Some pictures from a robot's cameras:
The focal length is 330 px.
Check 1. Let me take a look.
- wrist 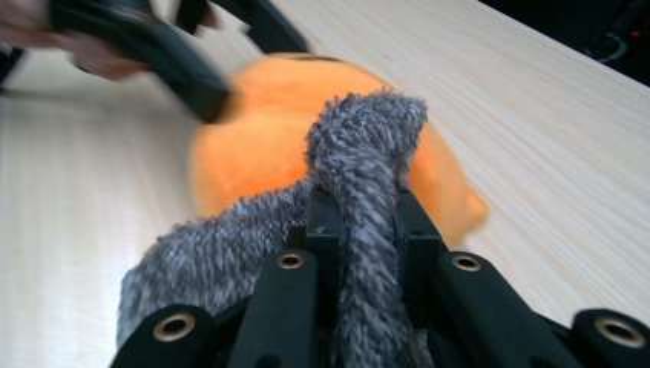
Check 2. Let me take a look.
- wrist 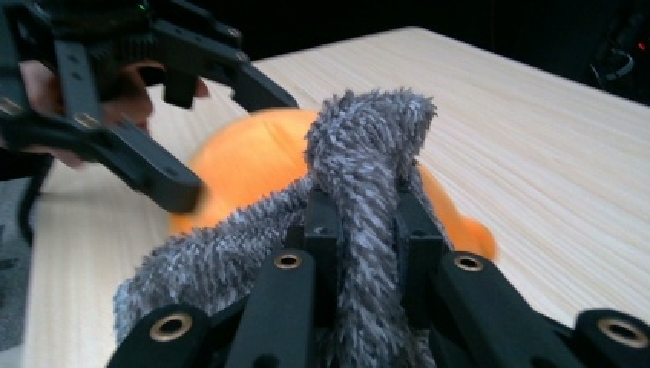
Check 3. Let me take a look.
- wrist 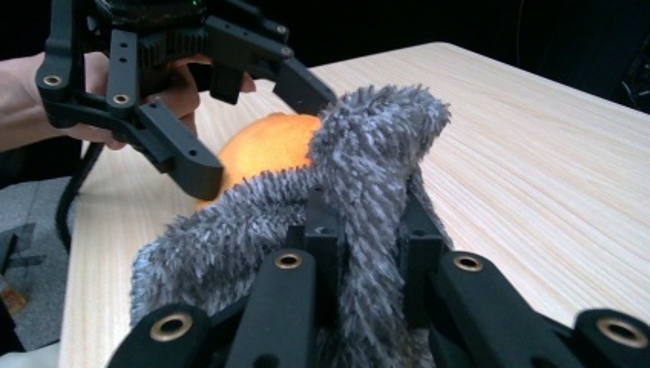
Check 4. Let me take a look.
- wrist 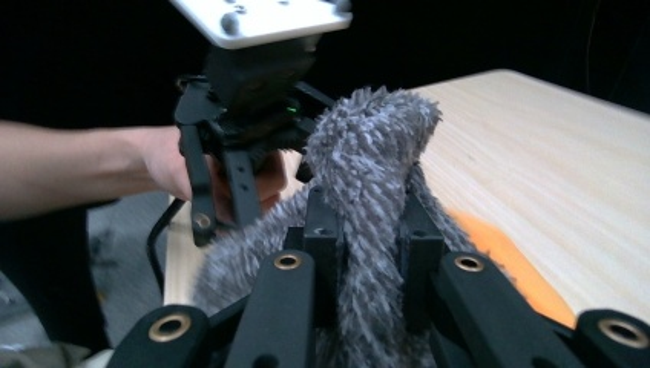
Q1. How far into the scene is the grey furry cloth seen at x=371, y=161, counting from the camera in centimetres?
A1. 8.5 cm

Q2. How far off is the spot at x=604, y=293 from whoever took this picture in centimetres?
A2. 23.7 cm

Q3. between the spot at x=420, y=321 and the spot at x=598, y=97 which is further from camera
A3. The spot at x=598, y=97

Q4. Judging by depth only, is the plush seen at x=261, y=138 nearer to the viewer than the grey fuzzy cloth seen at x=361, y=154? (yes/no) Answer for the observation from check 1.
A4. No

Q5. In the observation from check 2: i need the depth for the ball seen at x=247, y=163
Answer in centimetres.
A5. 12.2 cm

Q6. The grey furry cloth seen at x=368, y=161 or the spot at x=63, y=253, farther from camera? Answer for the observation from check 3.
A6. The spot at x=63, y=253

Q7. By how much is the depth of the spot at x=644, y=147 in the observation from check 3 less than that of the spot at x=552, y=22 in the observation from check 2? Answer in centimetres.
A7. 93.1 cm

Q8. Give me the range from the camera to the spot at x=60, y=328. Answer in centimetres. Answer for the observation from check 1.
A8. 15.5 cm

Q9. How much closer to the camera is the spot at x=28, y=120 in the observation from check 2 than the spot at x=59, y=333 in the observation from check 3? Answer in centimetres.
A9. 79.8 cm

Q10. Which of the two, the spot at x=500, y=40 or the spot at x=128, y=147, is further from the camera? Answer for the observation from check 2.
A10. The spot at x=500, y=40

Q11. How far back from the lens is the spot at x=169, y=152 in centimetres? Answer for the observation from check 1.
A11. 23.7 cm

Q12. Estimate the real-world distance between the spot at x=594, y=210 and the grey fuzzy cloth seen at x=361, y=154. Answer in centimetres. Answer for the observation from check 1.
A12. 23.8 cm

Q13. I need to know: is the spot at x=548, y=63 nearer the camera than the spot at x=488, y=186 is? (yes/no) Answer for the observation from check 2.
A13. No

